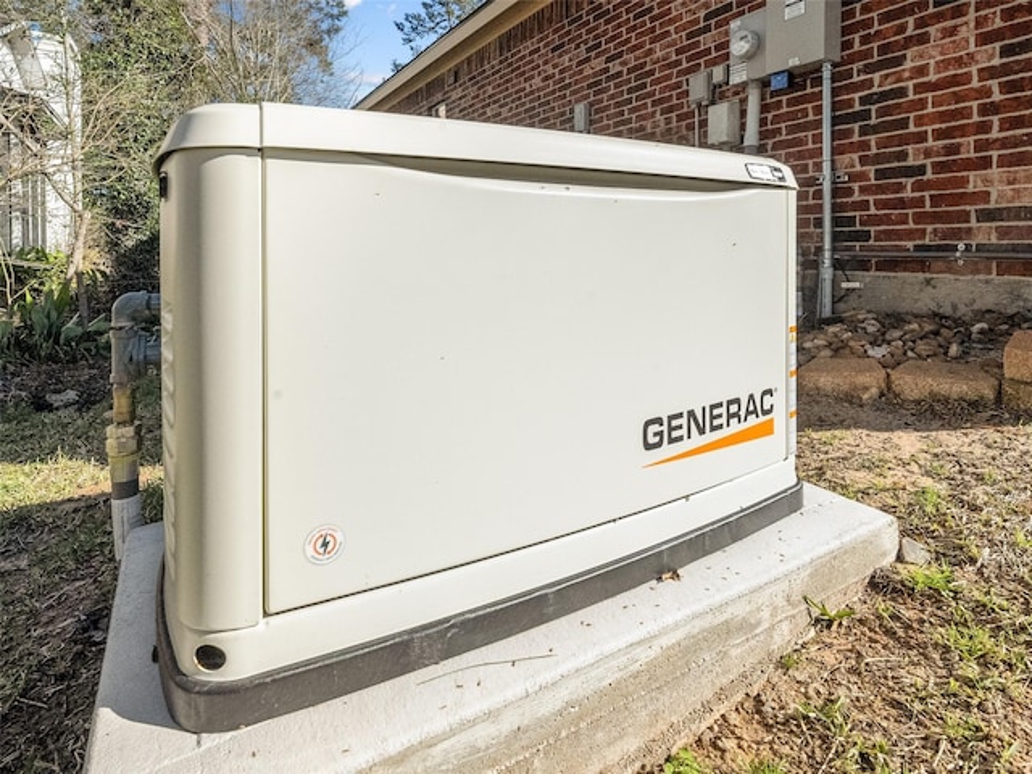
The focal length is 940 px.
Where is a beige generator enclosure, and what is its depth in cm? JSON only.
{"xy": [447, 386], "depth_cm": 151.8}
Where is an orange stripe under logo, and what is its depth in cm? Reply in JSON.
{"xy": [724, 441], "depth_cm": 189.4}
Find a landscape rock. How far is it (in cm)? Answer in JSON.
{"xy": [844, 378], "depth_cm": 341.1}
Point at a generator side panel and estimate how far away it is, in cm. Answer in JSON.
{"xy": [507, 360], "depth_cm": 157.5}
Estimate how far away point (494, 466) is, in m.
1.579
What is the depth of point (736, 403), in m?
1.907
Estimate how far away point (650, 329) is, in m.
1.742
